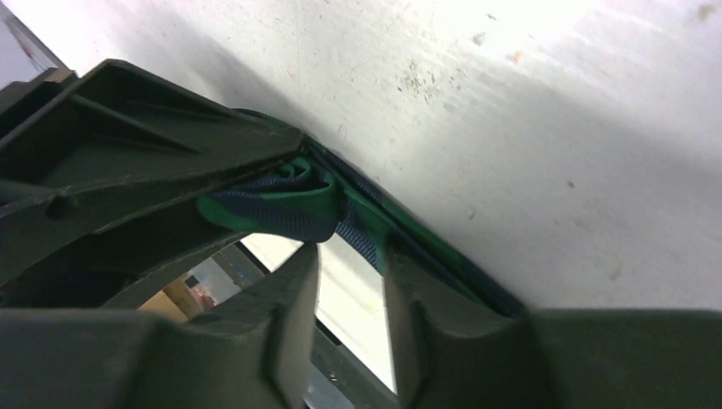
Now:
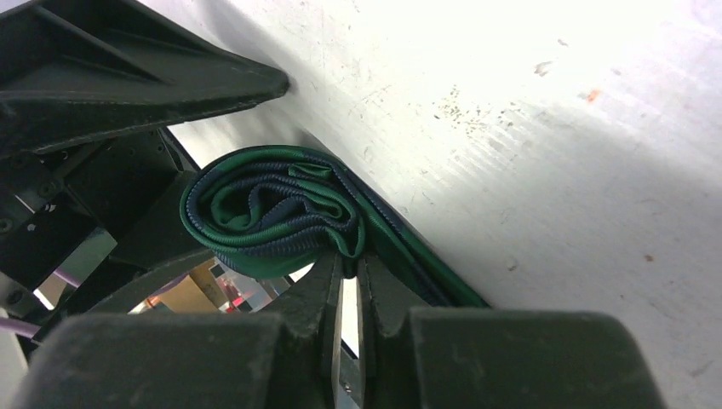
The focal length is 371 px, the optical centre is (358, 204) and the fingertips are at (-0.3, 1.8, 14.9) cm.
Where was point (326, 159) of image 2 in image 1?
[306, 143]
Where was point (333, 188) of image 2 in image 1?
[319, 178]
